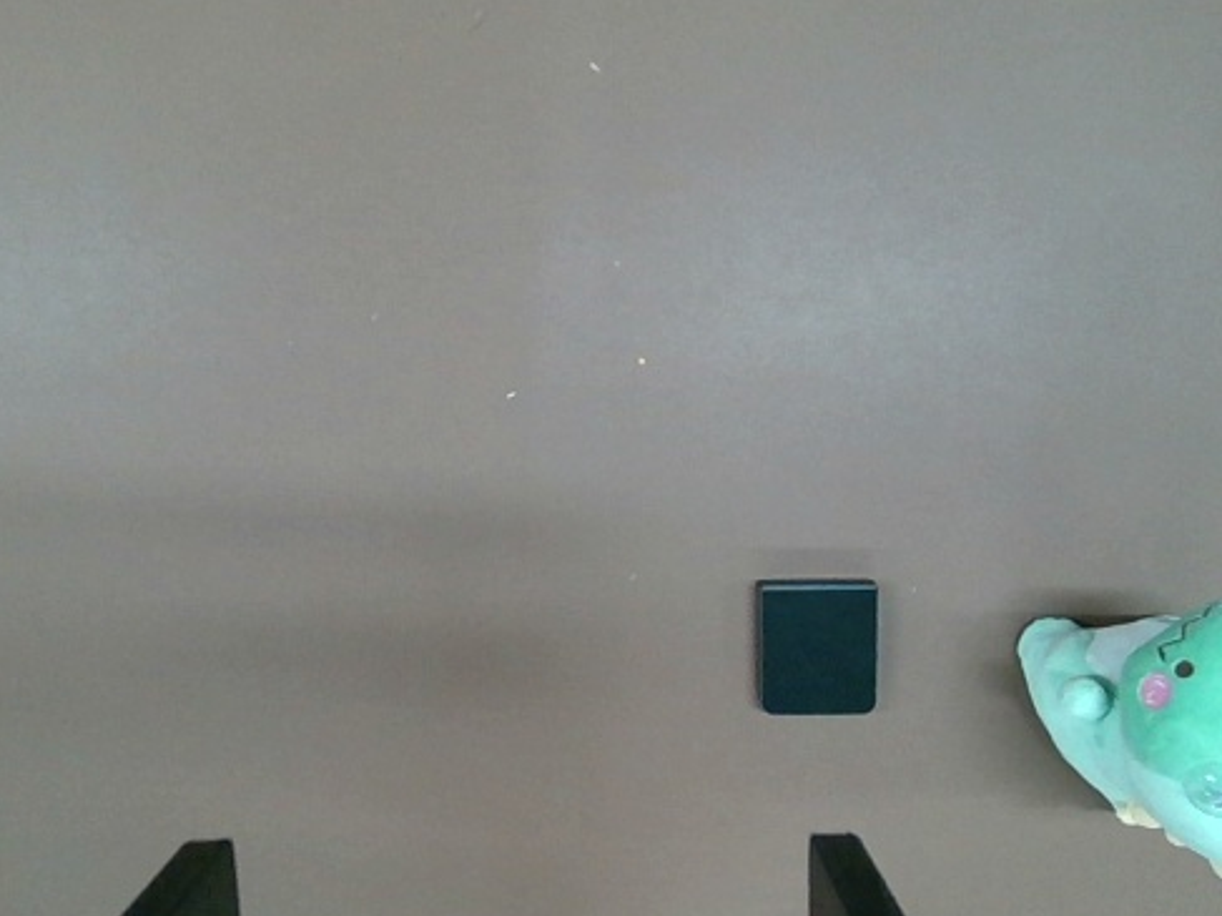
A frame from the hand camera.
[request] Edge to edge, how wide is the phone at x=819, y=646? [inches] Number only.
[reply] 2.9
[request] Between the phone at x=819, y=646 and the plush at x=1210, y=739, which is at greater depth?
[reply] phone
